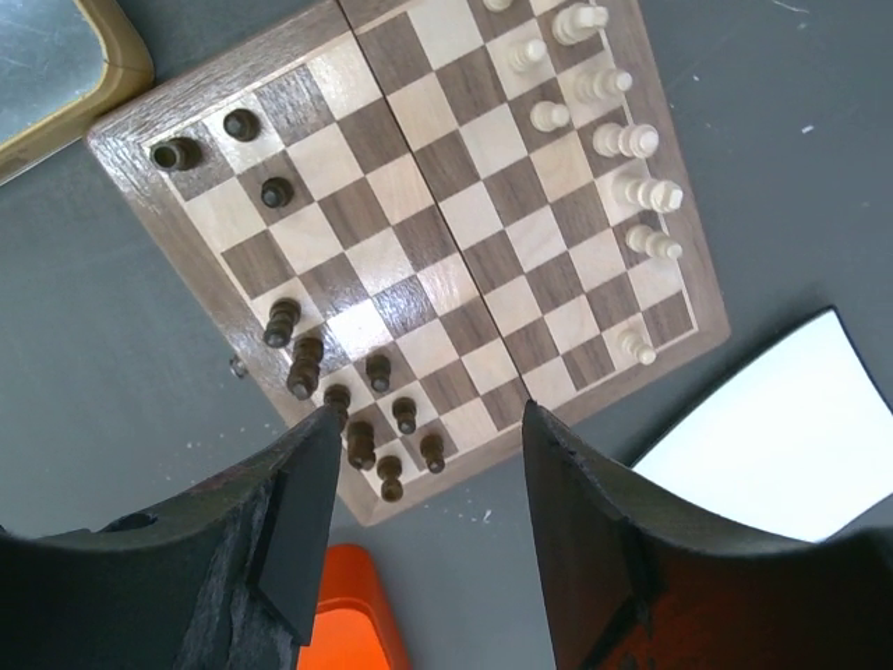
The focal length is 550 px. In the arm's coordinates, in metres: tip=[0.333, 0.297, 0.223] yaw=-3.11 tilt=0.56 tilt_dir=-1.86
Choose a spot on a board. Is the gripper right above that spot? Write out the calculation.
Board: pixel (448, 237)
Where the gripper would land: (374, 271)
Error right in the image: about 0.043 m
Error up in the image: about 0.018 m
Image right, in the arm's axes = (cos(yaw), sin(yaw)) = (cos(-3.11), sin(-3.11)) = (-1.000, -0.032)
Image up, in the arm's axes = (-sin(yaw), cos(yaw)) = (0.032, -1.000)
Move = error right * image right + error up * image up = 0.043 * (-1.000, -0.032) + 0.018 * (0.032, -1.000) = (-0.042, -0.019) m
New position = tip + move = (0.333, 0.297) + (-0.042, -0.019) = (0.291, 0.278) m
Length of the move = sqrt((-0.042)^2 + (-0.019)^2) = 0.046 m
Lined up (within 0.02 m)? 0.046 >= 0.02, so no
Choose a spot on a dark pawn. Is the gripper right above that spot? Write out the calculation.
Dark pawn: pixel (286, 310)
Where the gripper would land: (374, 271)
Error right in the image: about -0.050 m
Error up in the image: about -0.018 m
Image right, in the arm's axes = (cos(yaw), sin(yaw)) = (cos(-3.11), sin(-3.11)) = (-1.000, -0.032)
Image up, in the arm's axes = (-sin(yaw), cos(yaw)) = (0.032, -1.000)
Move = error right * image right + error up * image up = -0.050 * (-1.000, -0.032) + (-0.018) * (0.032, -1.000) = (0.049, 0.020) m
New position = tip + move = (0.333, 0.297) + (0.049, 0.020) = (0.382, 0.317) m
Length of the move = sqrt(0.049^2 + 0.020^2) = 0.053 m
Lined up (within 0.02 m)? 0.053 >= 0.02, so no
